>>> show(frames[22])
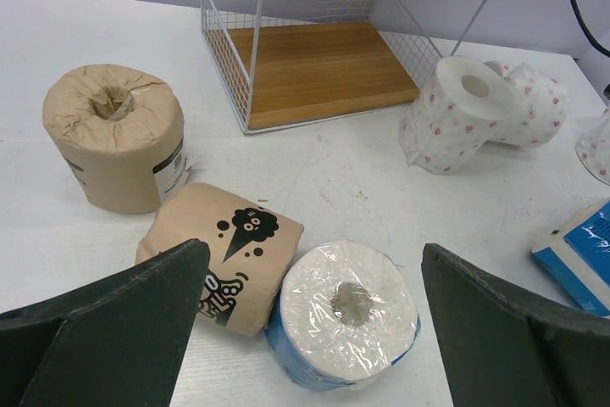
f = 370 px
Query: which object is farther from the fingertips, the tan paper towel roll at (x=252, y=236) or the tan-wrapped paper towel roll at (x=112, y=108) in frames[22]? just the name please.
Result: the tan-wrapped paper towel roll
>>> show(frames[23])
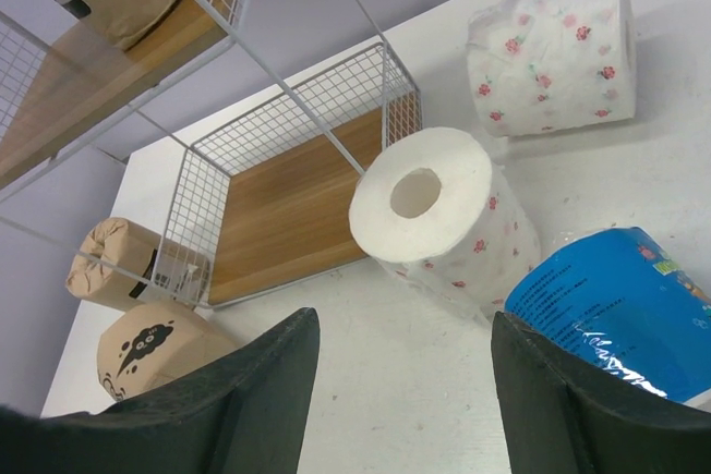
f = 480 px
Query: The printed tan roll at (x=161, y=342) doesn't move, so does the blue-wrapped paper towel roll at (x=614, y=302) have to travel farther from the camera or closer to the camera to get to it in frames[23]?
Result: farther
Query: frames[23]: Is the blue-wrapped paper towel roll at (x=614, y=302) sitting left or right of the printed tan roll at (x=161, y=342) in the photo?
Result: right
